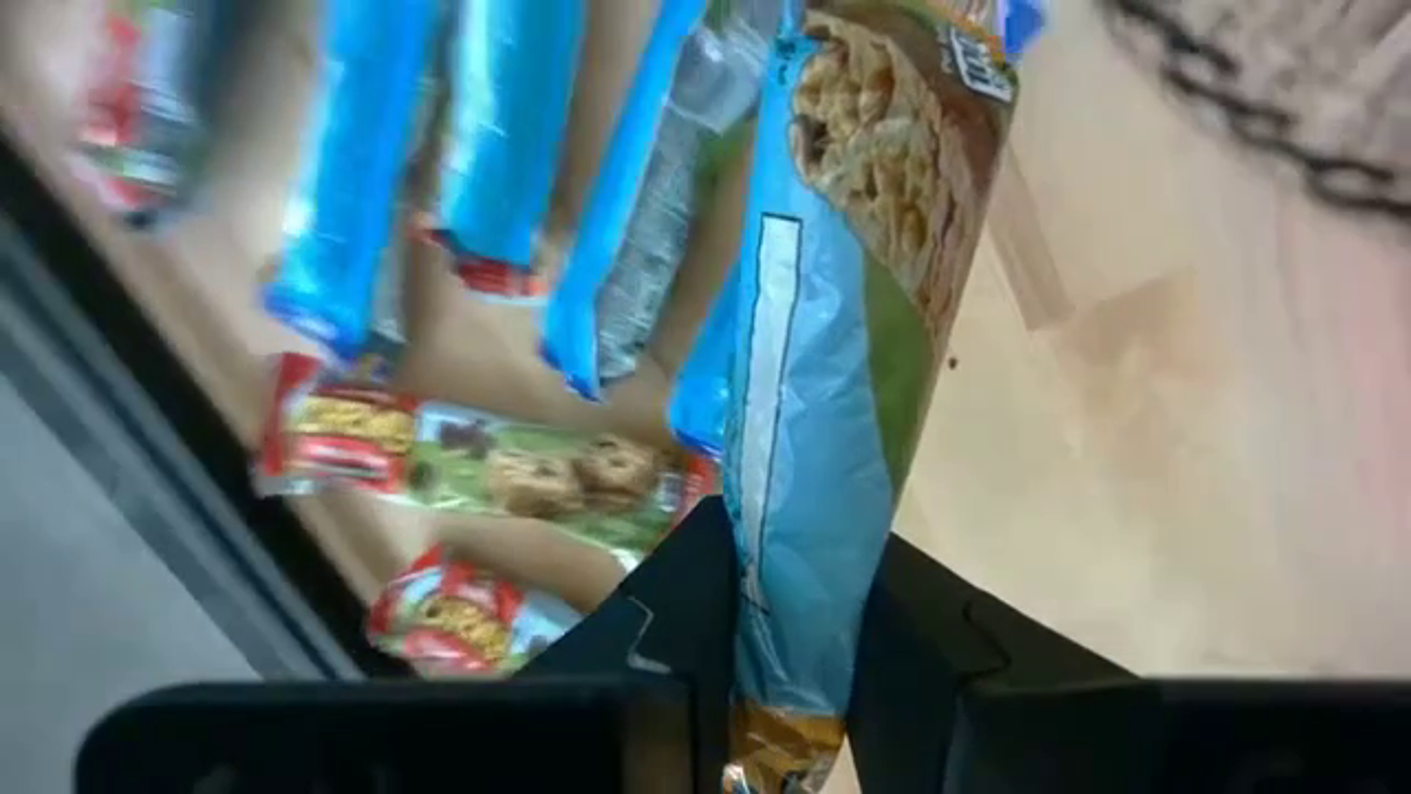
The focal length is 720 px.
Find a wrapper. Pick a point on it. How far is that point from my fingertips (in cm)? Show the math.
Where the fingertips would meet: at (778, 529), depth ≈ 11.0 cm
Wrapper: at (677, 135), depth ≈ 15.6 cm
Forward = object depth - fingertip depth = 15.6 - 11.0 = 4.6 cm
Right of the fingertips ≈ -1.8 cm
Down from the fingertips ≈ -7.8 cm
Distance = sqrt(forward^2 + right^2 + down^2) = sqrt(4.6^2 + (-1.8)^2 + (-7.8)^2) = 9.2 cm
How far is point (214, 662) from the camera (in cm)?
24.7
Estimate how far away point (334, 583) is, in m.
0.23
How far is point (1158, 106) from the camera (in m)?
0.16
